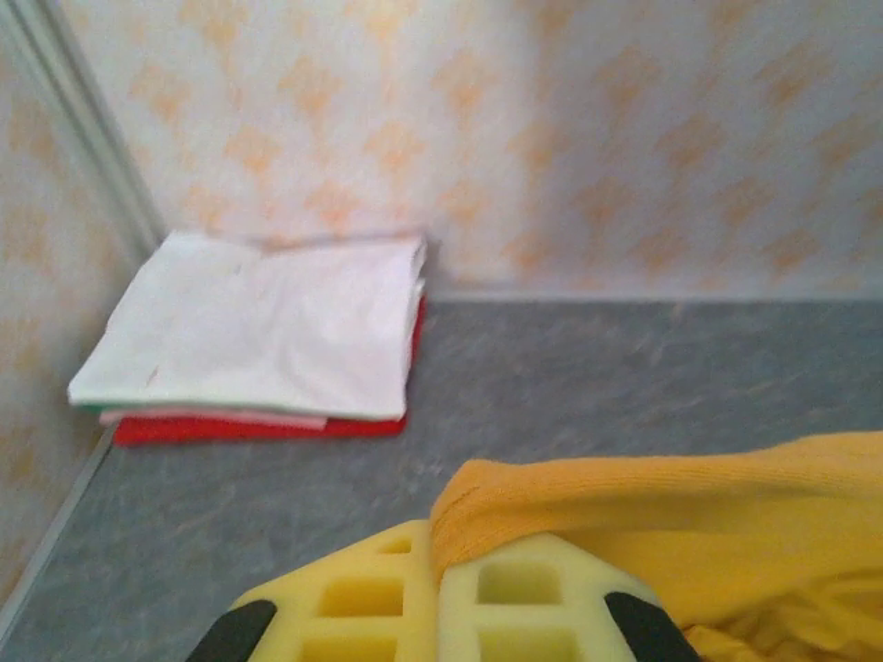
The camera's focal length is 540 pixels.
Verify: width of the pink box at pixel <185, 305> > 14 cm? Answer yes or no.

Not in view.

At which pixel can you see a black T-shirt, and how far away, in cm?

Not in the image.

At which pixel can you see a folded white t-shirt, and how far away, in cm?

<262, 324>, 50.4 cm

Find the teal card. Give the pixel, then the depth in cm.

Not in this picture.

